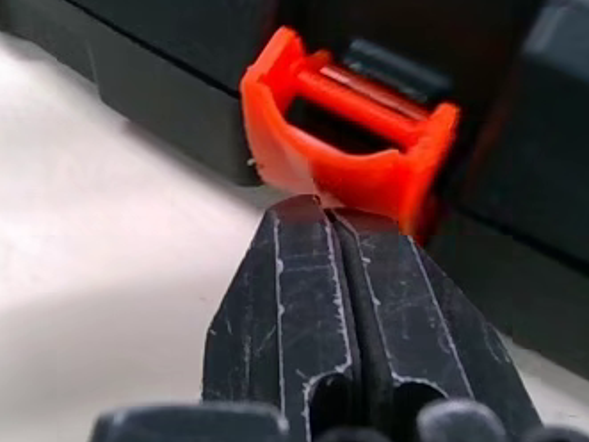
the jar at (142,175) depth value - Can't see any jar
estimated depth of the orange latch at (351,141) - 10.2 cm
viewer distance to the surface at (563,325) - 10.5 cm
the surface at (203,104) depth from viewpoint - 12.4 cm
